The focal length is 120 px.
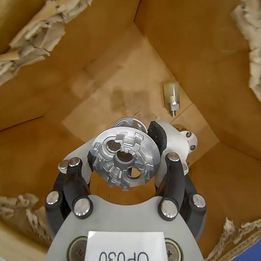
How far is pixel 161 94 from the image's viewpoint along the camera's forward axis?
0.707ft

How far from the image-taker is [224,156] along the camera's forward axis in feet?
0.749

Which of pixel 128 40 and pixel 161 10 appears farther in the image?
pixel 128 40

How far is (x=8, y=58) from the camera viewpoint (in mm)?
62

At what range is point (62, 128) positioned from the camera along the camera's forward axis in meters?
0.210

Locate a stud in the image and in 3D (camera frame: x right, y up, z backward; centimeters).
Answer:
(171, 98), at (6.9, 5.5, -20.2)

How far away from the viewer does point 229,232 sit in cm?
15.1

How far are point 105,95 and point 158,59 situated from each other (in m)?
0.112

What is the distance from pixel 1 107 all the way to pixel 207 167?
32.6cm

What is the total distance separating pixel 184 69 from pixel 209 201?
225 mm

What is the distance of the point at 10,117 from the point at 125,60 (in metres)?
0.175

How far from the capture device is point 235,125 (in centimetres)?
16.3

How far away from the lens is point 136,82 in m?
0.205

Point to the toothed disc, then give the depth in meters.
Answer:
[124, 158], 0.101 meters

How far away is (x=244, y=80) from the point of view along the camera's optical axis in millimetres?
102

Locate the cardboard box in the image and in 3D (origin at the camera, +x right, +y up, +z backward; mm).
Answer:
(201,61), at (83, 81, -131)

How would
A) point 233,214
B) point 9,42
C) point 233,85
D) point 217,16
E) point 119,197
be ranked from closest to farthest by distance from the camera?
point 9,42, point 217,16, point 233,85, point 233,214, point 119,197

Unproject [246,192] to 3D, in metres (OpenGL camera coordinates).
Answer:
(0.176, -0.096, -0.165)

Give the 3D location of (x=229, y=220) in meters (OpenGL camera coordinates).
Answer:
(0.145, -0.132, -0.159)
